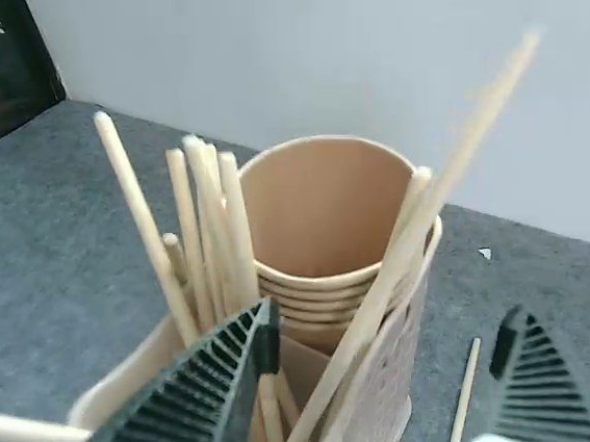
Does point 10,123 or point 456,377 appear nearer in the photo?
point 456,377

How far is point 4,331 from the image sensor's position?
1.282 ft

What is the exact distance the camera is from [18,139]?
0.63 metres

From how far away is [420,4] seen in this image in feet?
1.17

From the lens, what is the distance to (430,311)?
367 millimetres

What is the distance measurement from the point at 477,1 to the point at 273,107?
23.0 cm

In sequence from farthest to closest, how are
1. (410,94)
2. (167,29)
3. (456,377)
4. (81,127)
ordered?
(81,127)
(167,29)
(410,94)
(456,377)

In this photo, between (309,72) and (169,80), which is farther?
(169,80)

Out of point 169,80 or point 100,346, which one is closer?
point 100,346

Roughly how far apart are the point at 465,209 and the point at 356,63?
0.571ft

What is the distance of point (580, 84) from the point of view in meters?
0.33

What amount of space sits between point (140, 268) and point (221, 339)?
1.131 feet

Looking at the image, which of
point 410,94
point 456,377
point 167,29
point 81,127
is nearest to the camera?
point 456,377

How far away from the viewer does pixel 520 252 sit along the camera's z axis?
0.40 metres

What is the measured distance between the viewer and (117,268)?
0.43 m

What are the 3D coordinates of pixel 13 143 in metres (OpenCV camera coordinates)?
(-0.362, -0.101, 0.624)

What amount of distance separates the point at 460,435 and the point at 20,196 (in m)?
0.50

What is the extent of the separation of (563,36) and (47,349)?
44.4cm

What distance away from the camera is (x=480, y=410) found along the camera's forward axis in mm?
305

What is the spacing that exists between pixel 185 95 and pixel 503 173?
0.37 metres

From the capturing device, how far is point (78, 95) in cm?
68.5

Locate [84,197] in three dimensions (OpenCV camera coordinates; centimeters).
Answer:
(-22.7, -2.6, 52.2)

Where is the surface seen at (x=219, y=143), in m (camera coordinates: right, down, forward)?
(-0.092, -0.095, 0.576)
